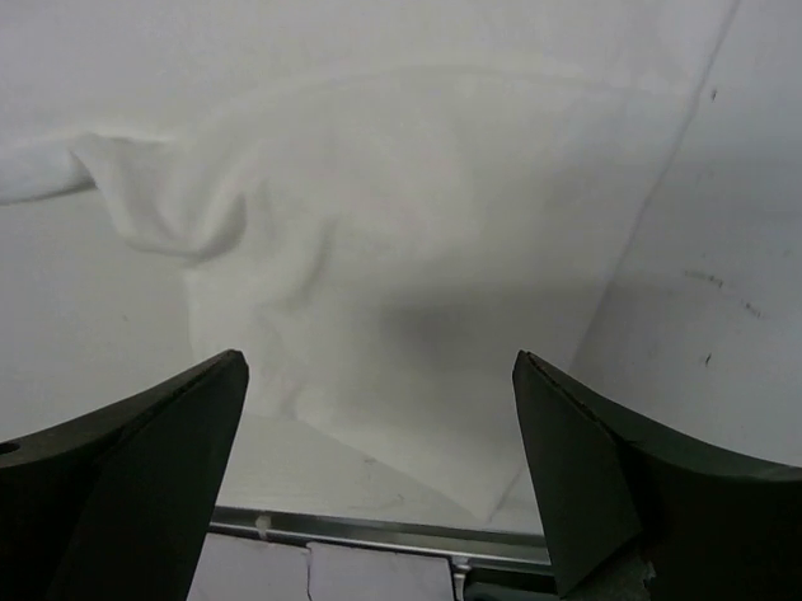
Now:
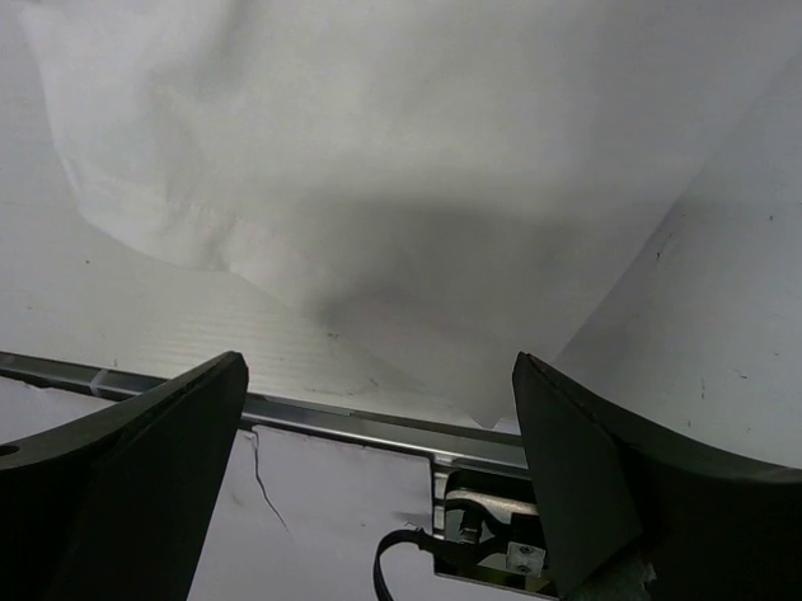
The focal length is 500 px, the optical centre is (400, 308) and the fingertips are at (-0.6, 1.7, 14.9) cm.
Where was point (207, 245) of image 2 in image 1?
[284, 403]
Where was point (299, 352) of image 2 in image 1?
[344, 478]
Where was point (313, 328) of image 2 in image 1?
[354, 457]
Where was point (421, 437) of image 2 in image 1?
[439, 542]
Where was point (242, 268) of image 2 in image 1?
[305, 417]
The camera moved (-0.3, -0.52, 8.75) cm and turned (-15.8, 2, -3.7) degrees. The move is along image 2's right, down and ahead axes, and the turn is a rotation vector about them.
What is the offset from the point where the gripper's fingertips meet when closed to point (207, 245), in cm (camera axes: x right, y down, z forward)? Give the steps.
In image 1: (284, 403)
Lens distortion: small
Without the rotation = (284, 403) rotated by (15.8, -2, 3.7) degrees = (265, 256)
Parallax in x = 265 - 207 = 58 px
Pixels from centre = 265 - 400 = -135 px
Depth = (focal length * move right - pixels from centre * move ahead) / parallax = (500 * (-0.3) - (-135) * 8.75) / 58 = (-150 - (-1181.25)) / 58 = 1031.25 / 58 = 17.8 cm
Right of the camera = (x - centre x) * depth / focal length = (207 - 400) * 17.8 / 500 = -6.9 cm
Down from the camera = (y - centre y) * depth / focal length = (245 - 308) * 17.8 / 500 = -2.2 cm
From the fingertips = (right, down, depth) - fingertips = (-6.9, -2.2, 17.8) - (-0.6, 1.7, 14.9) = (-6.3, -3.9, 2.9) cm
Would the fingertips close on that exact spot? no
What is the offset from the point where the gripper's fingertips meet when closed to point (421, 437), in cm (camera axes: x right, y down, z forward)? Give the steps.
In image 1: (439, 542)
Lens distortion: small
Without the rotation = (439, 542) rotated by (15.8, -2, 3.7) degrees = (409, 391)
Parallax in y = 391 - 437 = -46 px
Pixels from centre = 391 - 308 = 83 px
Depth = (focal length * move down - pixels from centre * move ahead) / parallax = (500 * (-0.52) - 83 * 8.75) / (-46) = (-260 - 726.25) / (-46) = -986.25 / (-46) = 21.4 cm
Right of the camera = (x - centre x) * depth / focal length = (421 - 400) * 21.4 / 500 = 0.9 cm
Down from the camera = (y - centre y) * depth / focal length = (437 - 308) * 21.4 / 500 = 5.5 cm
From the fingertips = (right, down, depth) - fingertips = (0.9, 5.5, 21.4) - (-0.6, 1.7, 14.9) = (1.5, 3.8, 6.5) cm
Would the fingertips close on that exact spot? no
